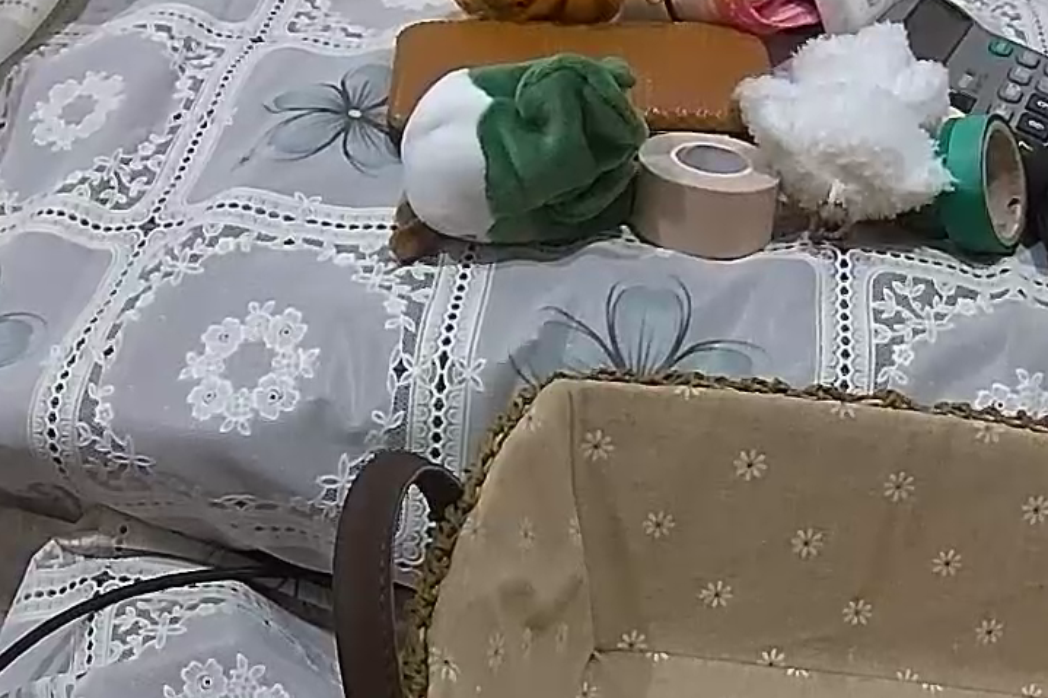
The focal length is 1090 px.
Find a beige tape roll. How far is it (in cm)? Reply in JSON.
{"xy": [704, 188], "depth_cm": 33.1}
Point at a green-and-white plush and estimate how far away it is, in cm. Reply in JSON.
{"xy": [521, 144], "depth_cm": 31.9}
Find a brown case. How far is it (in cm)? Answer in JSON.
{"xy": [690, 73], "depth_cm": 39.7}
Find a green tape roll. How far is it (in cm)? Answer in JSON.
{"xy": [983, 181], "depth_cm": 32.6}
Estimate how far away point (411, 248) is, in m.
0.348
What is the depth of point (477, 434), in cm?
32.7
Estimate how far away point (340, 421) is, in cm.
32.5
